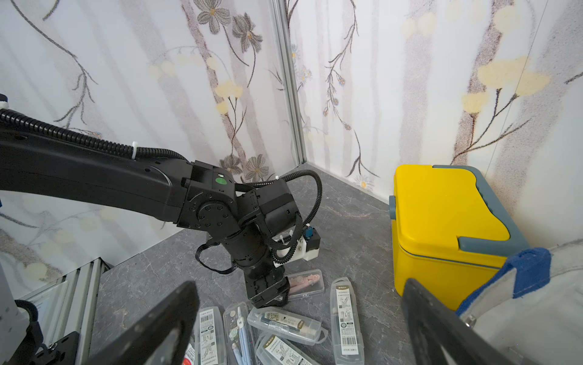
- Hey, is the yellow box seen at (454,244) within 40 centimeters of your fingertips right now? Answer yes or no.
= yes
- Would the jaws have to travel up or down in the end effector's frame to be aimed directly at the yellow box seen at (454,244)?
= down
